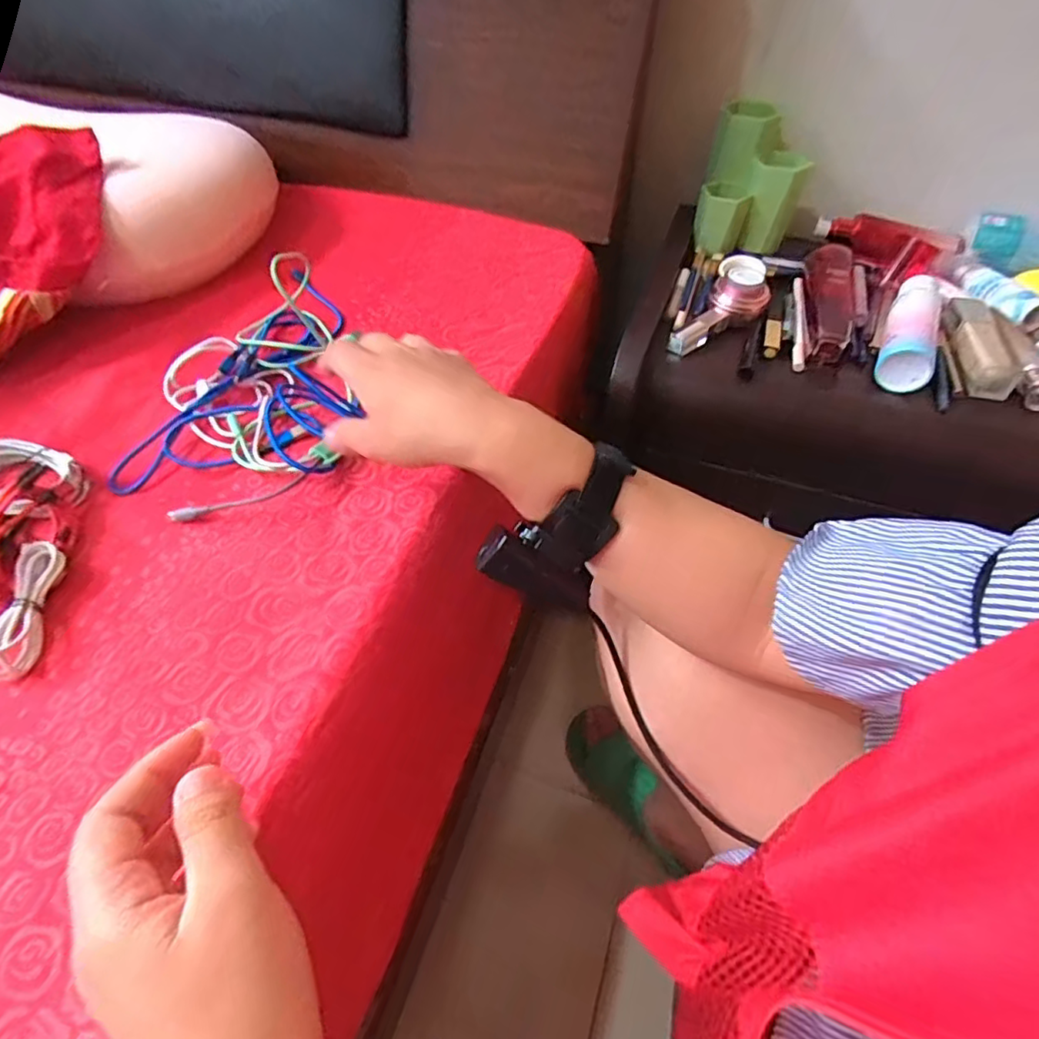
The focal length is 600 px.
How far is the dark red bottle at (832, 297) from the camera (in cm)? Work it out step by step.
Edge pixels: (828, 243), (831, 365)
Physical span ≈ 12.4 cm
Span in the image = √((831 − 828)² + (365 − 243)²) = 122 px
Distance from the camera = focal length × physical span ÷ span in the image = 600 × 12.4 ÷ 122 = 61.0 cm
